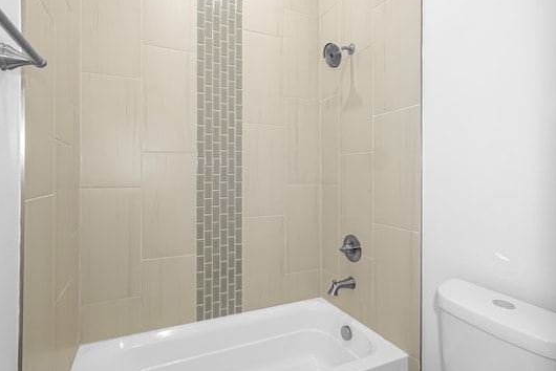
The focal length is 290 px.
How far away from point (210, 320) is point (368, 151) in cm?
115

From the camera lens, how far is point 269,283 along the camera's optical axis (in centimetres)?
161

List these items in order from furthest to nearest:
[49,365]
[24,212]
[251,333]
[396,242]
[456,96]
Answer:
[251,333] → [396,242] → [456,96] → [49,365] → [24,212]

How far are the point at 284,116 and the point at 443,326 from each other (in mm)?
1175

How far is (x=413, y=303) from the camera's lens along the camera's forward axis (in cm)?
115

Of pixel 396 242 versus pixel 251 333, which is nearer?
pixel 396 242

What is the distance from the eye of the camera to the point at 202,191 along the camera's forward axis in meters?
1.44

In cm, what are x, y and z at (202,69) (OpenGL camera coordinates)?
(-38, 58, -141)

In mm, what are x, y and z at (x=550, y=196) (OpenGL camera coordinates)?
(685, -27, -753)

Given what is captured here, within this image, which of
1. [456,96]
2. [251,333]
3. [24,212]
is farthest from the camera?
[251,333]

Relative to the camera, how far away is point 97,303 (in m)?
1.25

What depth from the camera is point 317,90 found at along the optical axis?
66.6 inches

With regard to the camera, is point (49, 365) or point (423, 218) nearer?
point (49, 365)

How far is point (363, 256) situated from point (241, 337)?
2.42 feet

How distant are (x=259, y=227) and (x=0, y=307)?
113 centimetres

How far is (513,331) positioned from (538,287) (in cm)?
19

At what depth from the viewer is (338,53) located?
146 cm

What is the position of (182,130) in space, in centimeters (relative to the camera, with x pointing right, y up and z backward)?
(-47, 27, -137)

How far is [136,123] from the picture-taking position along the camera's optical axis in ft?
4.21

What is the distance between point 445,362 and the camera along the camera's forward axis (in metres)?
0.88

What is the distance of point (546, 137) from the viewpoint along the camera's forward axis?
76cm

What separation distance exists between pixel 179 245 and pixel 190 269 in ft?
0.45

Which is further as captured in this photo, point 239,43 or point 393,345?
point 239,43
